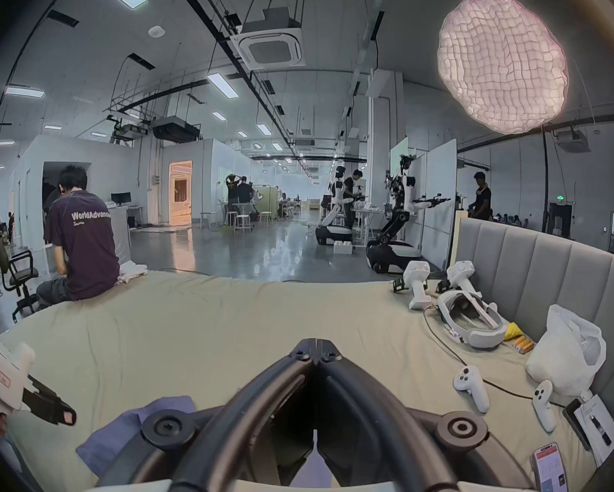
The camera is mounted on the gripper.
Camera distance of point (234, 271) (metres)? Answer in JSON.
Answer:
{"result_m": 2.67}
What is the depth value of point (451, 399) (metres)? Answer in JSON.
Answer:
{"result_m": 0.31}
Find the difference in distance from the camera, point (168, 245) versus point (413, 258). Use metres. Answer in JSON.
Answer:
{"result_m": 1.45}
